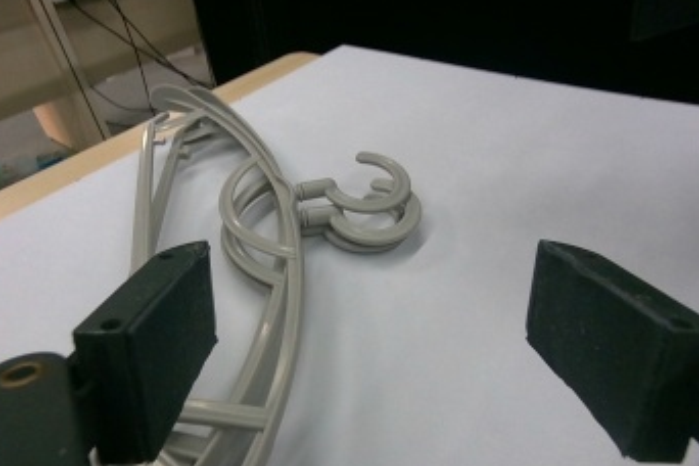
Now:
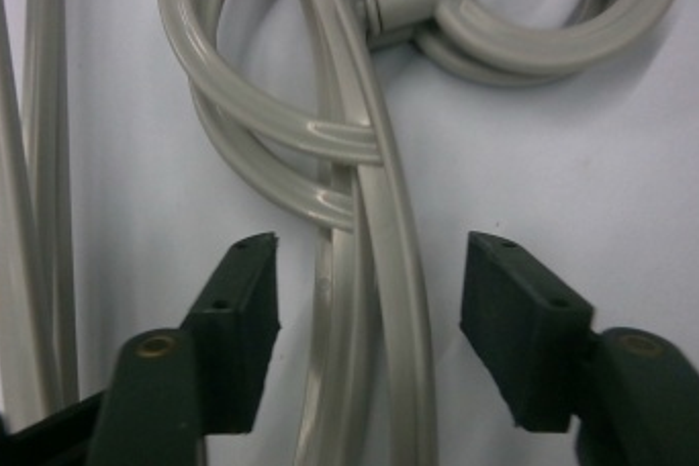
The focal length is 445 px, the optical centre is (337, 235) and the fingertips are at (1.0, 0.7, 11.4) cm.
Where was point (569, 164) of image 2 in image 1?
[382, 282]
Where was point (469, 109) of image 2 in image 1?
[343, 261]
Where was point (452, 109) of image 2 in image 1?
[336, 261]
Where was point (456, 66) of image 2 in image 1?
[340, 243]
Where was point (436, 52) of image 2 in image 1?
[332, 238]
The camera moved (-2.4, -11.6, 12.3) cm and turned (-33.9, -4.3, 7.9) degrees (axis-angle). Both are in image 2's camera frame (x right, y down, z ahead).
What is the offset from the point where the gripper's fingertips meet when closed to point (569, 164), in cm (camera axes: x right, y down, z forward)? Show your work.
Same point in image 1: (382, 282)
Lens distortion: small
With the camera's turn undone = (382, 282) rotated by (33.9, 4.3, -7.9) degrees = (412, -12)
Disparity in y = -12 - 164 = -176 px
Pixels from centre = -12 - 235 = -247 px
Depth = (focal length × move down - pixels from centre × move ahead) / disparity = (445 × (-11.6) - (-247) × 12.3) / (-176) = (-5162 - (-3038.1)) / (-176) = -2123.9 / (-176) = 12.1 cm
Right of the camera = (x - centre x) × depth / focal length = (569 - 337) × 12.1 / 445 = 6.3 cm
Down from the camera = (y - centre y) × depth / focal length = (164 - 235) × 12.1 / 445 = -1.9 cm
From the fingertips = (right, down, depth) - fingertips = (6.3, -1.9, 12.1) - (1.0, 0.7, 11.4) = (5.3, -2.6, 0.7) cm
Would the fingertips close on that exact spot? no
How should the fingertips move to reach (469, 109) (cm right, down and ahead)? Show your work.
Same point in image 1: (343, 261)
Lens distortion: small
With the camera's turn undone = (343, 261) rotated by (33.9, 4.3, -7.9) degrees = (365, -31)
Disparity in y = -31 - 109 = -140 px
Pixels from centre = -31 - 235 = -266 px
Depth = (focal length × move down - pixels from centre × move ahead) / disparity = (445 × (-11.6) - (-266) × 12.3) / (-140) = (-5162 - (-3271.8)) / (-140) = -1890.2 / (-140) = 13.5 cm
Right of the camera = (x - centre x) × depth / focal length = (469 - 337) × 13.5 / 445 = 4.0 cm
Down from the camera = (y - centre y) × depth / focal length = (109 - 235) × 13.5 / 445 = -3.8 cm
From the fingertips = (right, down, depth) - fingertips = (4.0, -3.8, 13.5) - (1.0, 0.7, 11.4) = (3.0, -4.5, 2.1) cm
Would the fingertips close on that exact spot? no
